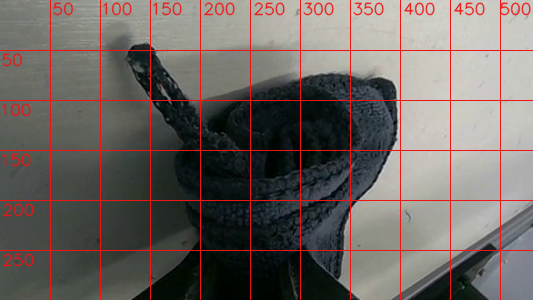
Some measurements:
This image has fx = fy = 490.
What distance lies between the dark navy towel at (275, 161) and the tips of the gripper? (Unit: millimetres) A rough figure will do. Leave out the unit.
32
